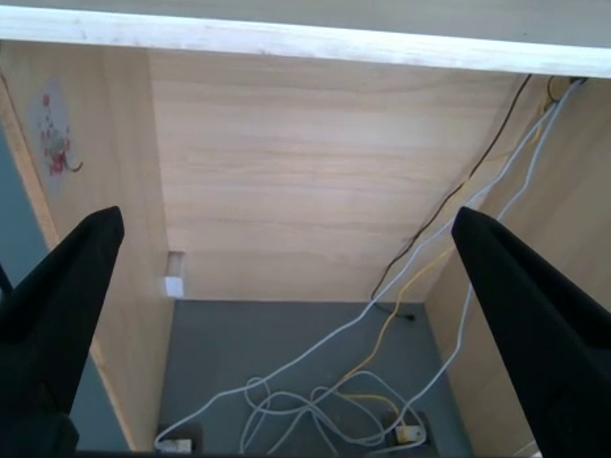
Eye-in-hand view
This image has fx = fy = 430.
(1) How far is it from pixel (383, 175) over to pixel (325, 239)?
A. 35.4 inches B. 17.5 inches C. 8.6 inches D. 71.7 inches
Solution: C
(2) I'm trying to tell which is farther from the camera, pixel (108, 320) or pixel (164, 441).
A. pixel (108, 320) B. pixel (164, 441)
Solution: B
(3) Who's closer to the camera, pixel (208, 38) or pixel (118, 194)?
A. pixel (208, 38) B. pixel (118, 194)
Solution: A
(4) Can you measure pixel (108, 320) to pixel (118, 194)?
A. 6.5 inches B. 25.7 inches C. 13.0 inches
Solution: A
(5) Report the point-to-point distance between pixel (187, 404) and pixel (208, 38).
A. 63.3 inches B. 37.8 inches C. 105.9 inches
Solution: B
(6) i need the depth for pixel (187, 404)
A. 39.8 inches B. 18.5 inches C. 8.6 inches
Solution: A
